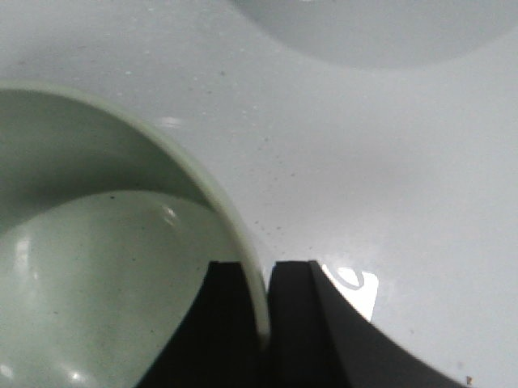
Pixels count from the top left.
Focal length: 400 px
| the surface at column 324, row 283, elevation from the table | 0.08 m |
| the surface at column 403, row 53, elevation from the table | 0.00 m |
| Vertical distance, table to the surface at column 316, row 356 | 0.10 m |
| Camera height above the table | 0.18 m |
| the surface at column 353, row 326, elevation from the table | 0.10 m |
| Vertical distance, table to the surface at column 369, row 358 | 0.11 m |
